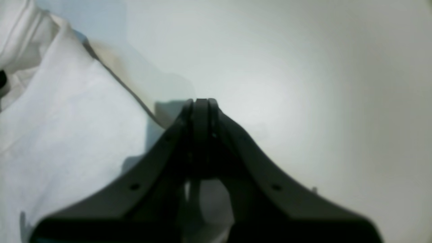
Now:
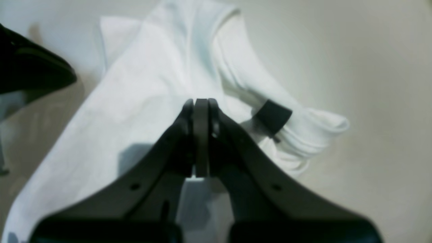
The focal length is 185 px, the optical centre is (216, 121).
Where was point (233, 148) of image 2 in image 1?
on the gripper
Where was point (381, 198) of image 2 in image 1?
out of view
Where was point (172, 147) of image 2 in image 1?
on the gripper
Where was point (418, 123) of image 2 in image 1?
out of view
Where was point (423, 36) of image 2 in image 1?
out of view
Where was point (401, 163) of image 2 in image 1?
out of view
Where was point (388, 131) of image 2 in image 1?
out of view
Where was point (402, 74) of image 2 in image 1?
out of view
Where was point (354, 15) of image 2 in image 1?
out of view
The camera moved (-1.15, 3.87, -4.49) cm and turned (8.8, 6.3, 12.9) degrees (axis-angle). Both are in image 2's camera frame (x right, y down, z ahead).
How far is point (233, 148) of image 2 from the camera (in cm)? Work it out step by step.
Same point in image 1: it moves with the camera, so can't triangulate
Depth ≈ 7.9 cm
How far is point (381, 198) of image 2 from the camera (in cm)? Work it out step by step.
Same point in image 1: out of view, so can't triangulate
Depth ≈ 16.7 cm
